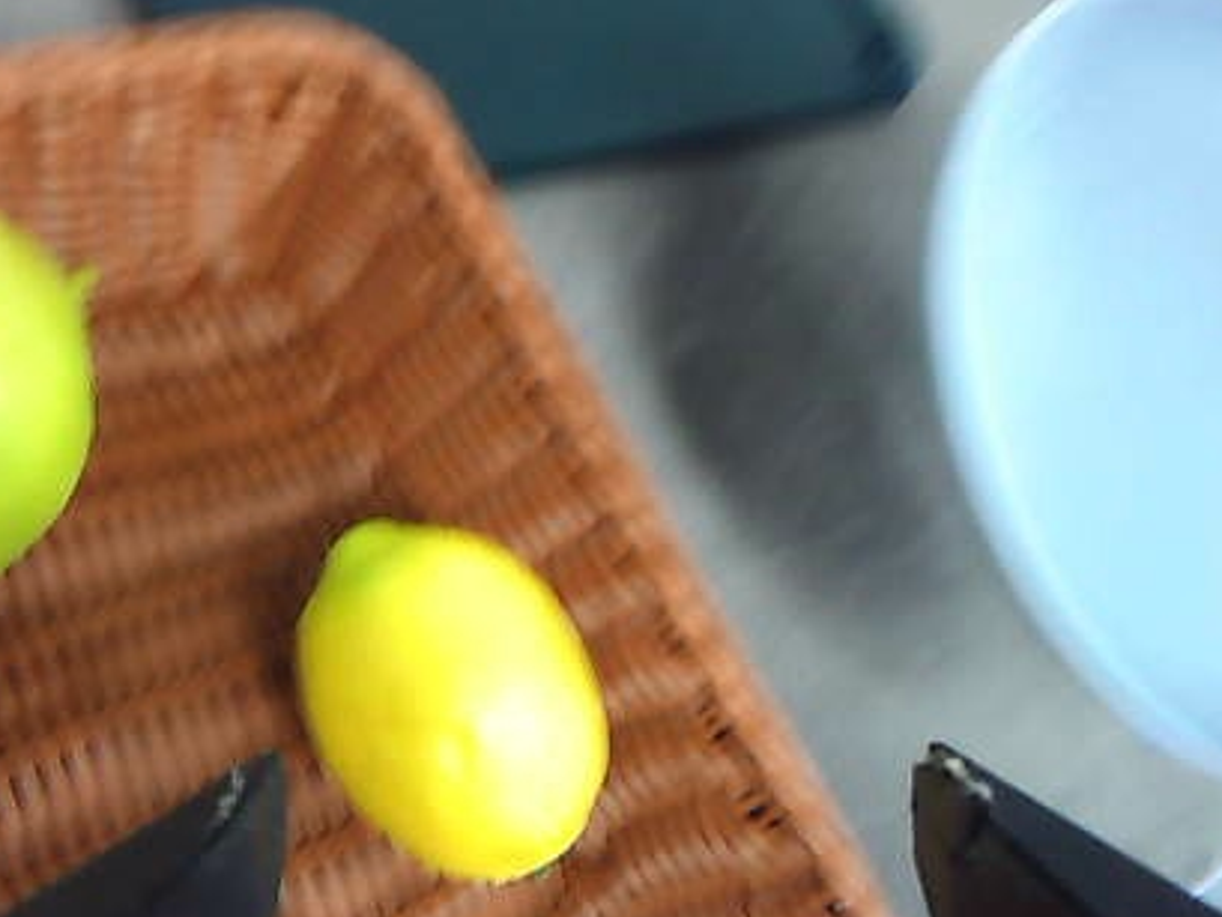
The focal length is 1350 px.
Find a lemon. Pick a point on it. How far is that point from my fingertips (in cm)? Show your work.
Where the fingertips would meet: pixel (604, 795), depth ≈ 13.3 cm
Lemon: pixel (455, 703), depth ≈ 26.3 cm
Ahead = object depth - fingertip depth = 26.3 - 13.3 = 13.0 cm
Right of the fingertips ≈ -2.9 cm
Down from the fingertips ≈ 0.9 cm
Total distance = √(ahead² + right² + down²) = √(13.0² + (-2.9)² + 0.9²) = 13.3 cm
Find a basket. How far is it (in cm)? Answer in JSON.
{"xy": [733, 793], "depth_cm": 29.7}
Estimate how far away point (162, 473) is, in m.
0.31
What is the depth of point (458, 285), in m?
0.32
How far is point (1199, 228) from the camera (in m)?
0.40
